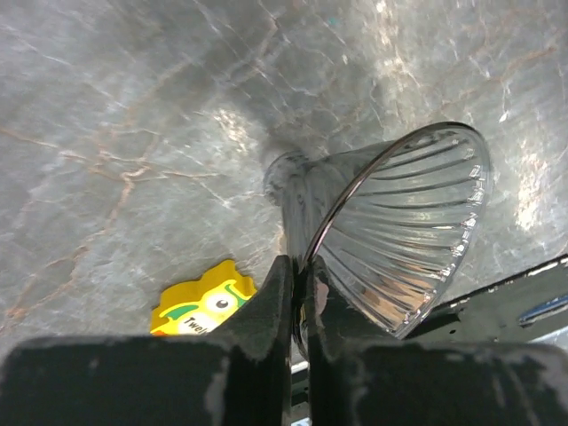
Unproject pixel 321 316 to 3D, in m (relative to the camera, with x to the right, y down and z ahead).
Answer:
(0.008, 0.023, 0.085)

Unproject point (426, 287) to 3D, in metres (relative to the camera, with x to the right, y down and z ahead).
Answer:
(0.071, 0.037, 0.187)

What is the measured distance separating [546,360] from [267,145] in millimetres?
182

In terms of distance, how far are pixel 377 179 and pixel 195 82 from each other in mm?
94

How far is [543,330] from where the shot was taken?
1.233 ft

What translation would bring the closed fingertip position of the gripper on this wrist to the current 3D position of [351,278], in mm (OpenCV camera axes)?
(25, 11, 29)

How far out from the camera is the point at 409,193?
0.170 meters

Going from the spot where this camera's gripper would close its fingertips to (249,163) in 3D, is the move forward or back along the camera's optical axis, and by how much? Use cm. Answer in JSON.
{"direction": "forward", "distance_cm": 6.0}

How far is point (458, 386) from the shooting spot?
0.099 feet

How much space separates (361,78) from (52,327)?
248mm

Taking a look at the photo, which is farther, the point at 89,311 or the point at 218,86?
the point at 89,311

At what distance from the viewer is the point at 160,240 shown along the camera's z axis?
0.230m

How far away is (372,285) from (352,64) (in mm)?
107

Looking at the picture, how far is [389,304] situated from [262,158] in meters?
0.100

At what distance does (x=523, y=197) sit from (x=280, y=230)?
173 mm

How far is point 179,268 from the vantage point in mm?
246

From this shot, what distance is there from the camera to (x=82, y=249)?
0.224 metres

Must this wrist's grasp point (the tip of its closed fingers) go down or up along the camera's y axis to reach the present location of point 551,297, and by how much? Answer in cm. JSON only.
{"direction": "down", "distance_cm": 6.1}

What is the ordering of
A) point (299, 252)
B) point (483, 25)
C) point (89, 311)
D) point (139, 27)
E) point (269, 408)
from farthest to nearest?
point (89, 311) → point (483, 25) → point (139, 27) → point (299, 252) → point (269, 408)

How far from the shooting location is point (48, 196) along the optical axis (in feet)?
0.659

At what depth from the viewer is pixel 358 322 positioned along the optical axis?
0.082 metres

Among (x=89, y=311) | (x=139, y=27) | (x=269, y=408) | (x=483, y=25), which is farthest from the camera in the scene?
(x=89, y=311)

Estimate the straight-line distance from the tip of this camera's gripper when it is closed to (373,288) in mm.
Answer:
53

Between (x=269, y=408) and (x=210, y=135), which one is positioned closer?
(x=269, y=408)

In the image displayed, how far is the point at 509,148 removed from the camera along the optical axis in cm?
23.2

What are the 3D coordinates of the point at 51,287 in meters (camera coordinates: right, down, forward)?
(-0.140, 0.045, 0.238)

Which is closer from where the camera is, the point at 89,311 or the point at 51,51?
the point at 51,51
